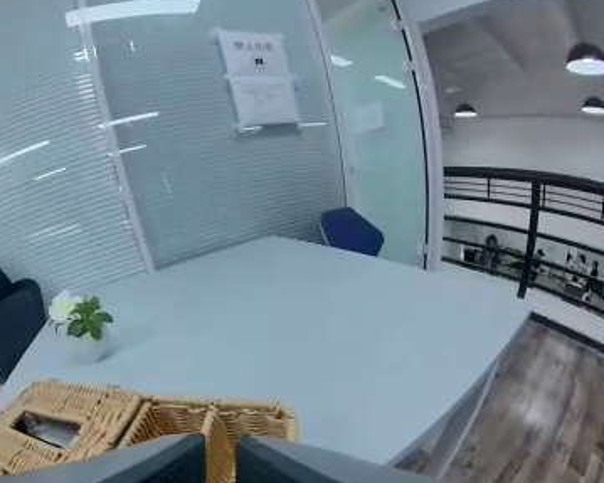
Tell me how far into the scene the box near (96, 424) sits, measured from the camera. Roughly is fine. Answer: 0.12 meters
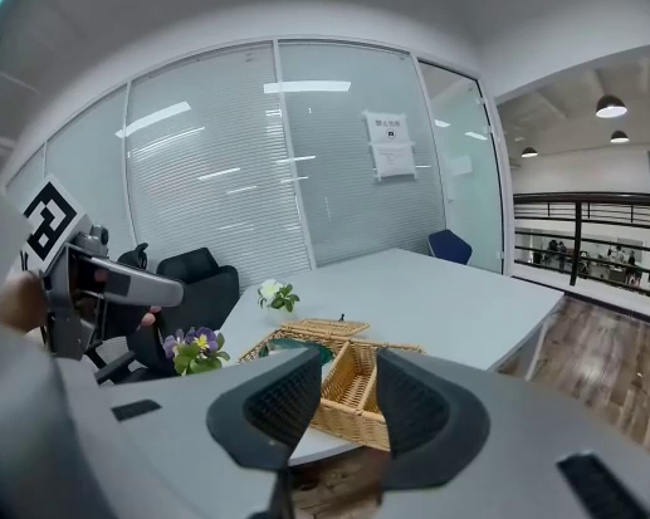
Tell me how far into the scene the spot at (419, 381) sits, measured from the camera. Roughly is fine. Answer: 0.07 meters
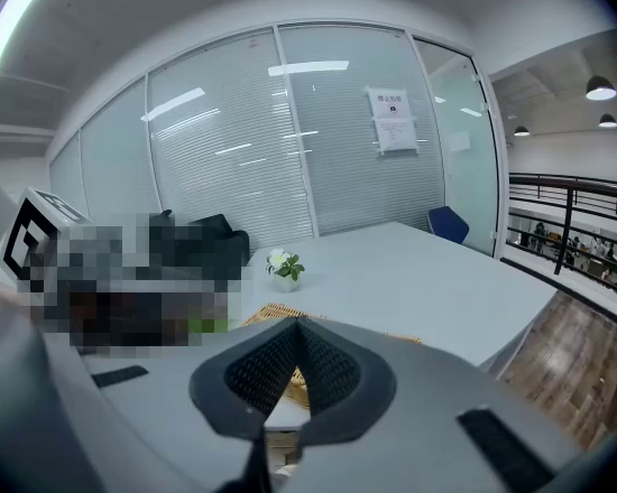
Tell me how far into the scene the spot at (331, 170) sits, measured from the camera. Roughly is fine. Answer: 1.03 meters
